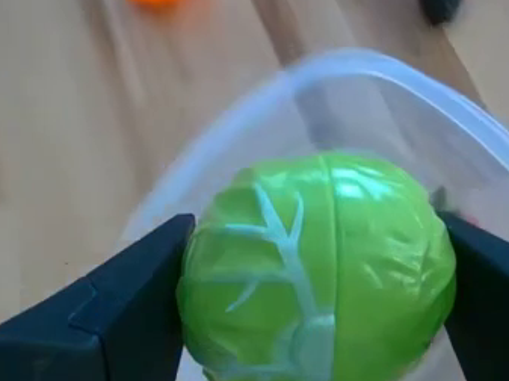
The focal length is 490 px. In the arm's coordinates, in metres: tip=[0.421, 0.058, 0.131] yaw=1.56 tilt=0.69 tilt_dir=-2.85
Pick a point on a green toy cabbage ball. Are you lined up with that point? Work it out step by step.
Green toy cabbage ball: at (316, 278)
Where the gripper would land, going straight down: (319, 235)
Offset right in the picture ≈ 0.003 m
Offset up in the picture ≈ -0.011 m
Picture right, in the arm's axes = (cos(yaw), sin(yaw)) = (cos(1.56), sin(1.56)) = (0.011, 1.000)
Picture up, in the arm's axes = (-sin(yaw), cos(yaw)) = (-1.000, 0.011)
Move = offset right * picture right + offset up * picture up = 0.003 * (0.011, 1.000) + (-0.011) * (-1.000, 0.011) = (0.011, 0.003) m
Goal = tip + move = (0.421, 0.058) + (0.011, 0.003) = (0.432, 0.061) m
Length of the move = sqrt(0.011^2 + 0.003^2) = 0.011 m
Lined up (within 0.02 m)? 0.011 < 0.02, so yes
